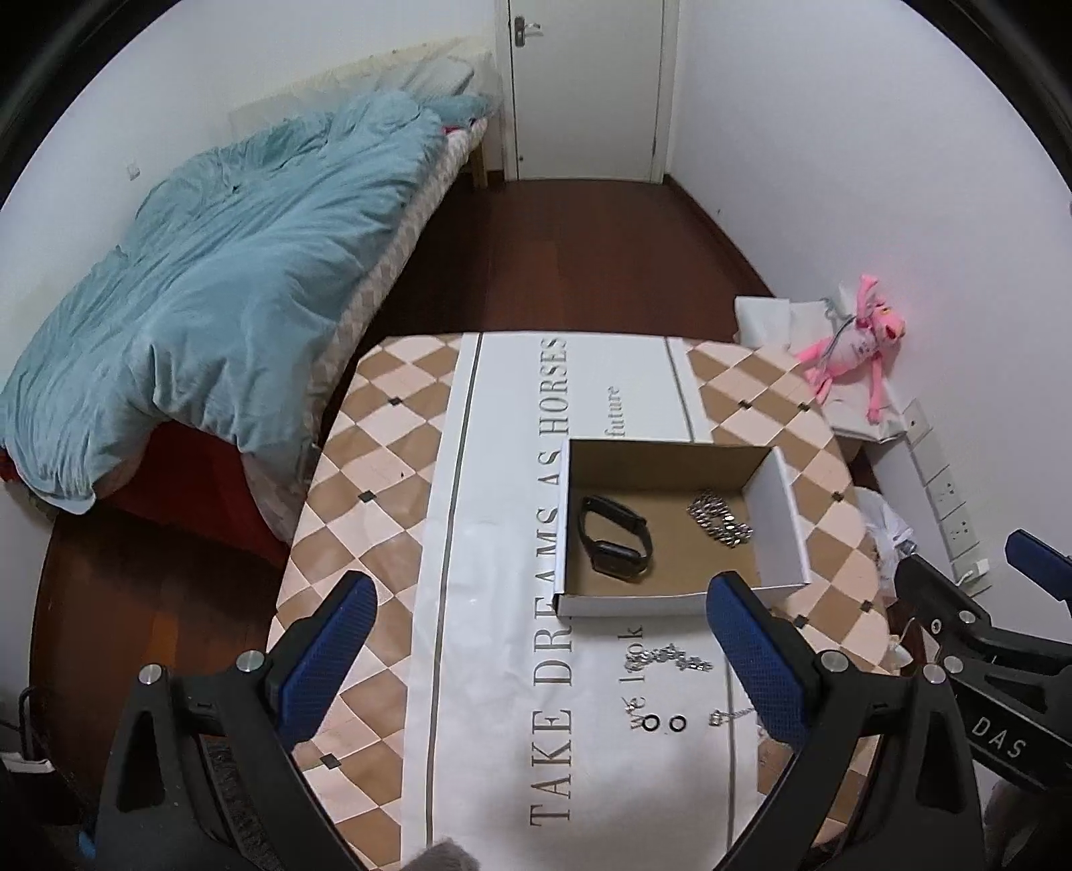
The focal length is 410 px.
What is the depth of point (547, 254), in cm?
144.9
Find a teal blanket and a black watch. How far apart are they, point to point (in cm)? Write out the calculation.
Teal blanket: at (202, 321), depth ~ 31.6 cm
Black watch: at (616, 561), depth ~ 29.6 cm
Offset across the image ~ 47.7 cm
Depth offset = 31.6 - 29.6 = 2.0 cm
Straight-line distance = sqrt(offset across the image**2 + depth offset**2) = sqrt(47.7**2 + 2.0**2) = 47.7 cm
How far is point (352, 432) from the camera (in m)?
0.403
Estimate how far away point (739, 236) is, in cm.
133.5
